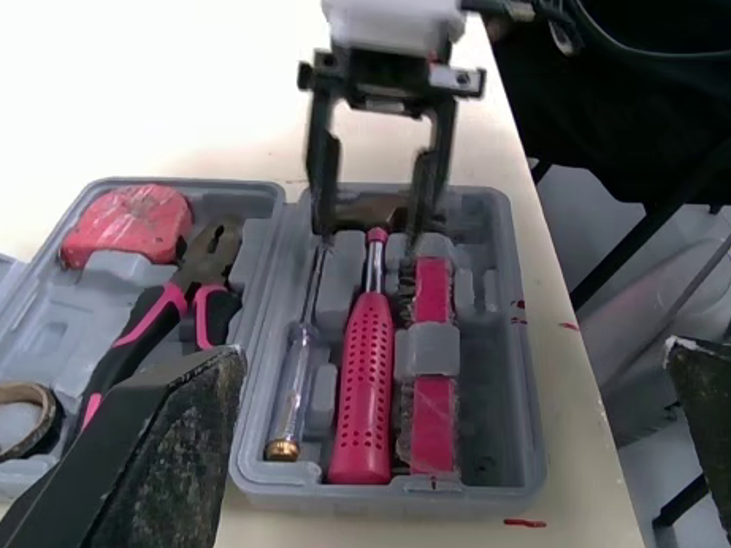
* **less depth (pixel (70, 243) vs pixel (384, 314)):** Pixel (384, 314)
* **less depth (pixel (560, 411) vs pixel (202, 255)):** Pixel (560, 411)
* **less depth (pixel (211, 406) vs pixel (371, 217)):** Pixel (211, 406)
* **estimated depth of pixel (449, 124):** 27.5 centimetres
